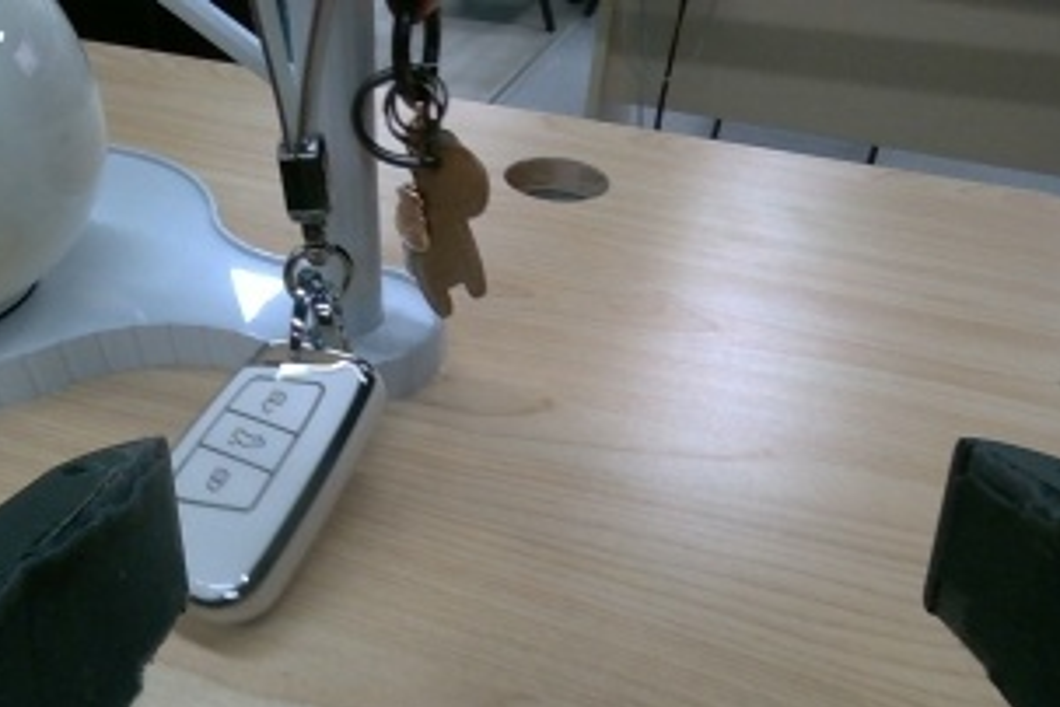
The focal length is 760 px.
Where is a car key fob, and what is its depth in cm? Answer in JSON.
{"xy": [267, 449], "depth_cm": 17.0}
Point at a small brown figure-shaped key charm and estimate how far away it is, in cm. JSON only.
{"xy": [449, 197], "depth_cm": 20.0}
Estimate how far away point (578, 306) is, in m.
0.27
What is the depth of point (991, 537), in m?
0.08
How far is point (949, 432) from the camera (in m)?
0.23
